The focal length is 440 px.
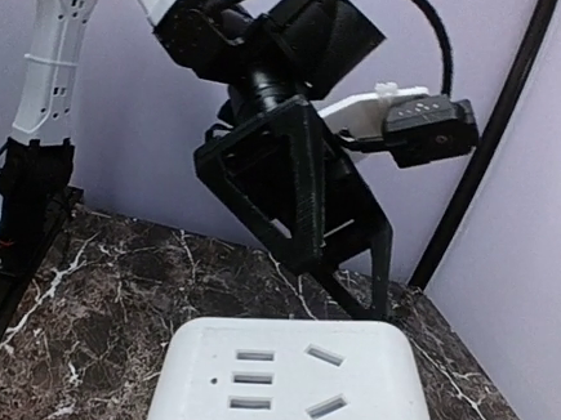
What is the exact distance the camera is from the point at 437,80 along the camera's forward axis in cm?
78.8

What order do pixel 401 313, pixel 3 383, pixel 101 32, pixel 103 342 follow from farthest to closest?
1. pixel 401 313
2. pixel 101 32
3. pixel 103 342
4. pixel 3 383

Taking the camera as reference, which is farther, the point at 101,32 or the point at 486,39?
the point at 486,39

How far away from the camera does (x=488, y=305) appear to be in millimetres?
742

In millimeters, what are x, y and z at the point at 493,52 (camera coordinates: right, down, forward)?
(426, -326, 788)

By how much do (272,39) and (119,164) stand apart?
524mm

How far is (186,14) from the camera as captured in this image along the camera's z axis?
31.3cm

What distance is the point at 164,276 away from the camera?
1.954 feet

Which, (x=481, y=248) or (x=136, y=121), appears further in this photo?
(x=481, y=248)

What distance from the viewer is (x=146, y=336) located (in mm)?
467

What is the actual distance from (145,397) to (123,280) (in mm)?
202

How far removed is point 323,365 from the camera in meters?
0.084

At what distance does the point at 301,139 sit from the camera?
7.80 inches

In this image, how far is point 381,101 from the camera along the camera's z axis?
0.247m

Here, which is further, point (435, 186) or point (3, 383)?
point (435, 186)

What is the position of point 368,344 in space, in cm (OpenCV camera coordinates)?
(1.9, 2.9, 9.0)

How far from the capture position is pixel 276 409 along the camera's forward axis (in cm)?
7.4

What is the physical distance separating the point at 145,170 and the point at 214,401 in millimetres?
720

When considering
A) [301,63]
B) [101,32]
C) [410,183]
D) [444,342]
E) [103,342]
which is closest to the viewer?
[301,63]

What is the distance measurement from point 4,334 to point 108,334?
11.6cm

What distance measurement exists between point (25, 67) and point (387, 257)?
0.692 metres

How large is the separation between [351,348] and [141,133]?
27.81 inches

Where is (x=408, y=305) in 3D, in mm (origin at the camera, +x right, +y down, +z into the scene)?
(242, 180, 798)
